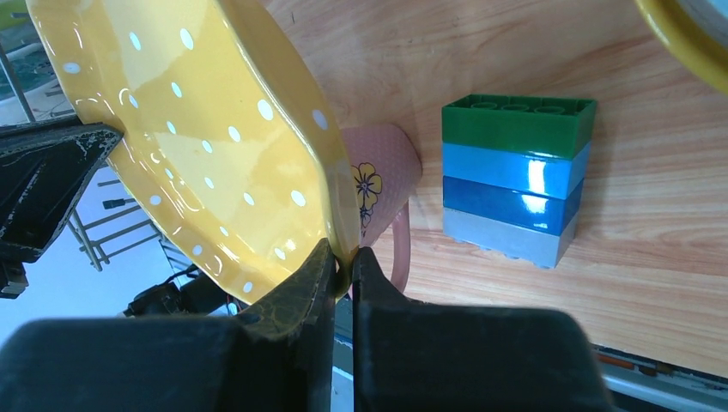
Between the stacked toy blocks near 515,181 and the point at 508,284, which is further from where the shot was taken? the point at 508,284
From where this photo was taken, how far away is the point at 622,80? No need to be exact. 16 cm
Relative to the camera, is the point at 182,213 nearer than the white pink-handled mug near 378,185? no
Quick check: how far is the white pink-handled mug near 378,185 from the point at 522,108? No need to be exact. 8 cm
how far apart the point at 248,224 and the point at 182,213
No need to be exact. 6 cm
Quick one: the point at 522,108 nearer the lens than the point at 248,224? yes
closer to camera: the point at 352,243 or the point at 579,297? the point at 352,243
